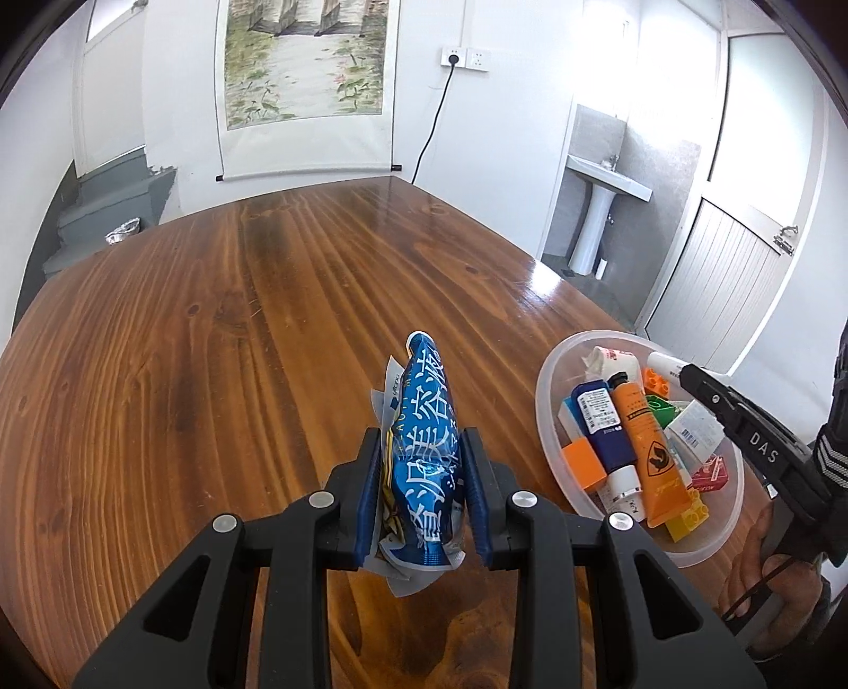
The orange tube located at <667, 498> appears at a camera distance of 15 cm.
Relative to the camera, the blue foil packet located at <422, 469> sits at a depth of 9 cm.
